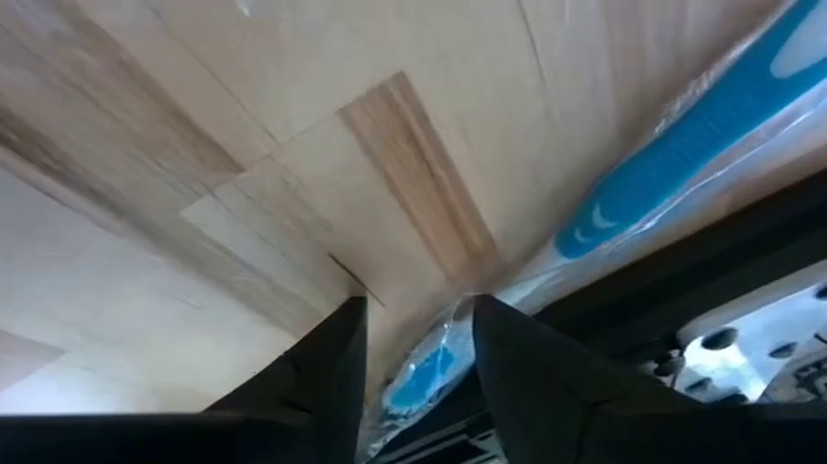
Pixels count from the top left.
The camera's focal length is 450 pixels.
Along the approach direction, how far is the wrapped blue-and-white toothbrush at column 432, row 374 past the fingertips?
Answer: 1.1 cm
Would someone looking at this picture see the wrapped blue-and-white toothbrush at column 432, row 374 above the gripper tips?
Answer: no
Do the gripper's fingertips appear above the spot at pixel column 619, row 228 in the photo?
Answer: no
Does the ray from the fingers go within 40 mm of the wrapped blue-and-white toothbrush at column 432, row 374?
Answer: yes
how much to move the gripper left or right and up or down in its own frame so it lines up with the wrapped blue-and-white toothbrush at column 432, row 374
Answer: right by 0.3 cm; down by 2.4 cm
